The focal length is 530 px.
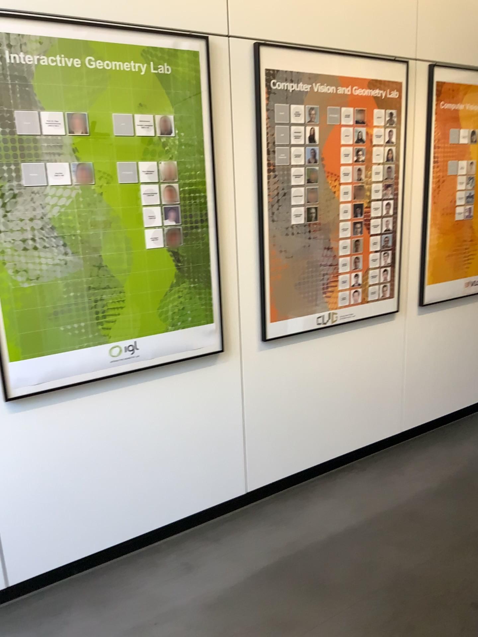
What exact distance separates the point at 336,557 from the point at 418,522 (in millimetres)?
476

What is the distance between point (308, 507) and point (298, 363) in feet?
2.33

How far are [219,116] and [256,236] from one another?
54cm

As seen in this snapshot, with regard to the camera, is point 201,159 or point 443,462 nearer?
point 201,159

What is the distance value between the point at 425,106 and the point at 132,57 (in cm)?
167

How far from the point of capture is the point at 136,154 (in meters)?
2.01

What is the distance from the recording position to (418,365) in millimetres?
3236

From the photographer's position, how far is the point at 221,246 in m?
2.32

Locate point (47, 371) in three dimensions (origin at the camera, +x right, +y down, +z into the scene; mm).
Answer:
(-713, 222, 1984)

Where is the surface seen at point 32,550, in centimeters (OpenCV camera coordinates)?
(-82, 95, 211)

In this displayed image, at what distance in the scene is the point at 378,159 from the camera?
2709 millimetres

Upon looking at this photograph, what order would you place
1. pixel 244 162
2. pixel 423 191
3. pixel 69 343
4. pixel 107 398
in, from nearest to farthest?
pixel 69 343 < pixel 107 398 < pixel 244 162 < pixel 423 191

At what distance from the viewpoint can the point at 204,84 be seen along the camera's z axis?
213 centimetres

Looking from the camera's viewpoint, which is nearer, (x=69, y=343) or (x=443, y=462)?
(x=69, y=343)

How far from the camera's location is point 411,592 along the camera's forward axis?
207cm

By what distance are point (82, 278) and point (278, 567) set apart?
4.71ft

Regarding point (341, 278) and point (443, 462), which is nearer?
point (341, 278)

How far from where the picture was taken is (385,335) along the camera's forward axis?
9.92 feet

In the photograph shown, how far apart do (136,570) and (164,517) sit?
10.2 inches

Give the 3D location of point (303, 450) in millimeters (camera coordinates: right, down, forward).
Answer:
(353, 745, 2844)

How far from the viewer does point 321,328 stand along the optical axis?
2738mm

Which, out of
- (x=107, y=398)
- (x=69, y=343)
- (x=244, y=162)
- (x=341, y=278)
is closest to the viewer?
(x=69, y=343)

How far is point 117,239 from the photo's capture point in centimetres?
204
